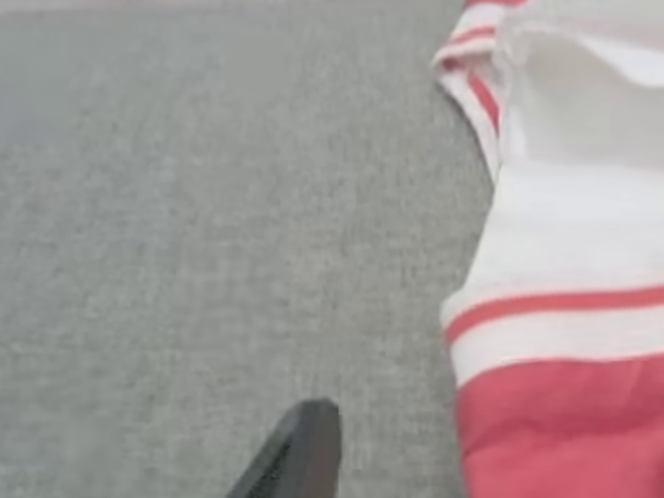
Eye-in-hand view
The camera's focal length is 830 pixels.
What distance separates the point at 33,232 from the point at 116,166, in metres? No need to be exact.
0.03 m
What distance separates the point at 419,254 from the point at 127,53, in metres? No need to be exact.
0.14 m
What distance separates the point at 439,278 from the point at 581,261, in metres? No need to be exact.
0.03 m
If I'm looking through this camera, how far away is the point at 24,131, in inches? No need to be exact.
9 in
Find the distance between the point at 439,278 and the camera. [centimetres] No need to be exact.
16 cm
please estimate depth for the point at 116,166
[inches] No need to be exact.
8 in
